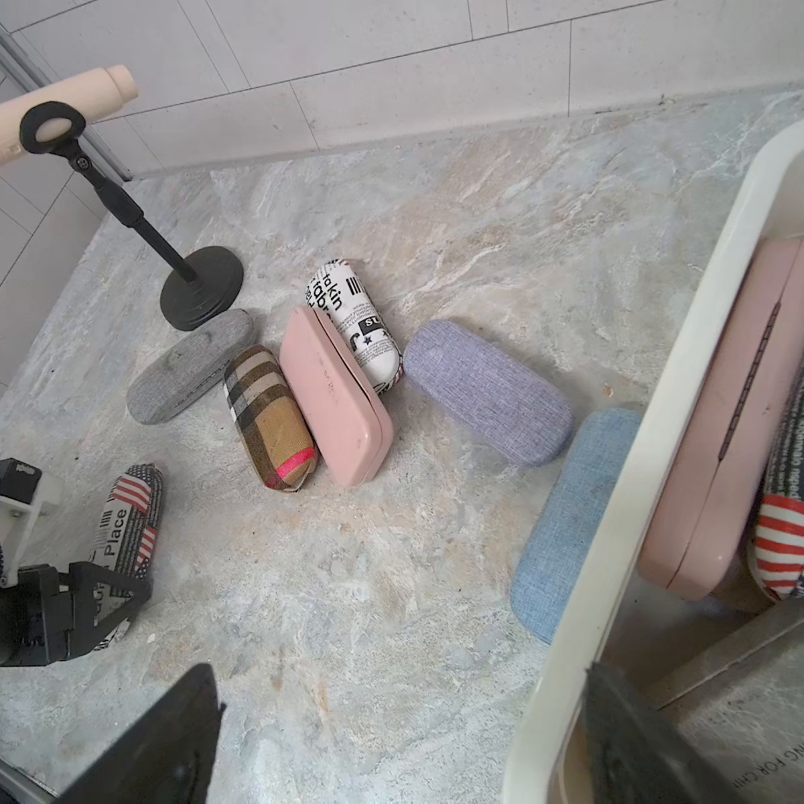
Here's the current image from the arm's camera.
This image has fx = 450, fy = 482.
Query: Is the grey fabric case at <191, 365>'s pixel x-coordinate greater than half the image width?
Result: No
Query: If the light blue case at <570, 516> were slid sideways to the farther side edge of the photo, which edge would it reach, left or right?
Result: Left
